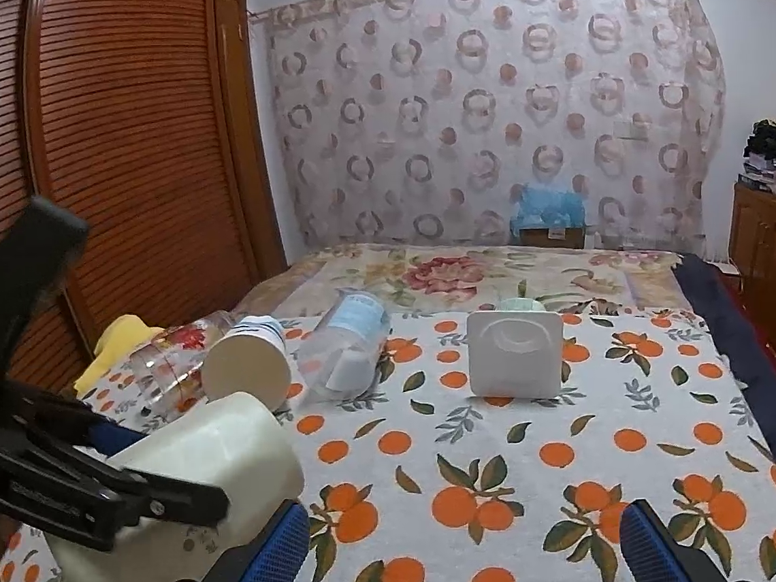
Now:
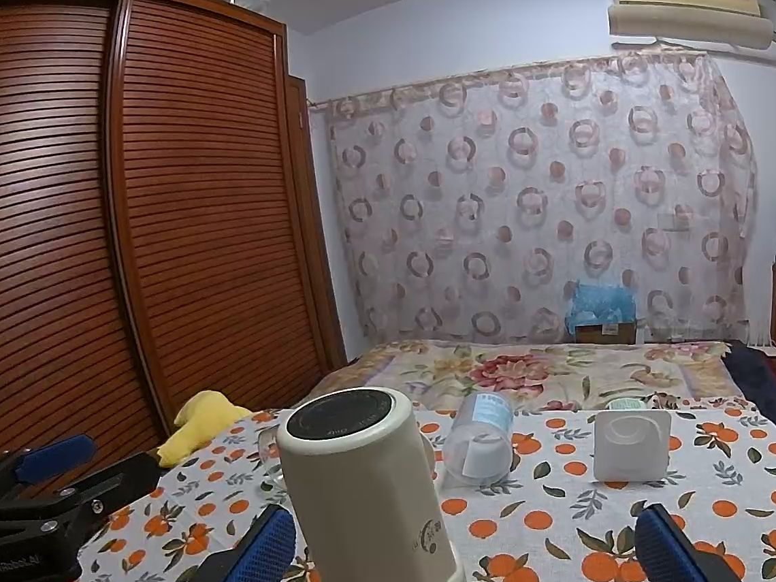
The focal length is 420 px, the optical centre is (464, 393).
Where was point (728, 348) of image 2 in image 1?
[679, 259]
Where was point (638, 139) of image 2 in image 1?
[598, 47]
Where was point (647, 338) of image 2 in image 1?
[596, 245]
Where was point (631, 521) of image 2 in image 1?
[505, 449]
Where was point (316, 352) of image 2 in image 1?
[246, 263]
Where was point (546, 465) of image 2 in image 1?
[420, 376]
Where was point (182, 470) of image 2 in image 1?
[84, 402]
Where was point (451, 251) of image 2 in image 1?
[393, 154]
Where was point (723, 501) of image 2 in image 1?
[630, 430]
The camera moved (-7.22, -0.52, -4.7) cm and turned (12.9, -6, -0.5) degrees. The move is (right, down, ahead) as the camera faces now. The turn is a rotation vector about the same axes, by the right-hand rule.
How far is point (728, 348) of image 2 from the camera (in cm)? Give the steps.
In image 1: (679, 259)
Lens distortion: too large to triangulate
Depth by eye ~ 129.5 cm
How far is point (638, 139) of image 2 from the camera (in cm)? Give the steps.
In image 1: (598, 47)
Lens distortion: too large to triangulate
Depth by eye ~ 169.2 cm
